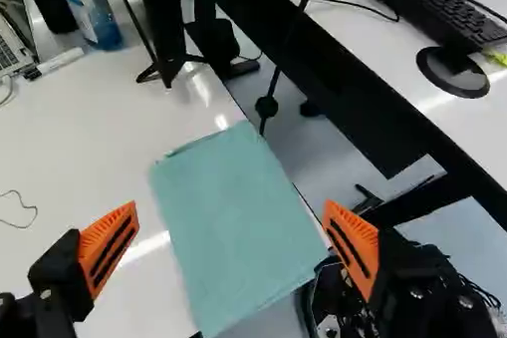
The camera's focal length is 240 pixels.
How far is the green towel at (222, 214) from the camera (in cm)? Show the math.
True size ≈ 24.7 cm
Endpoints: (185, 146), (271, 303)
Size in the image = sqrt((271 - 185)^2 + (303 - 146)^2) = 179 px
Depth = focal length * true size / size in the image = 240 * 24.7 / 179 = 33.1 cm
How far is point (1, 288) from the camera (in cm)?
28.1
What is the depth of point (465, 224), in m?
1.151
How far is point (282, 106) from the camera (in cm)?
146.3
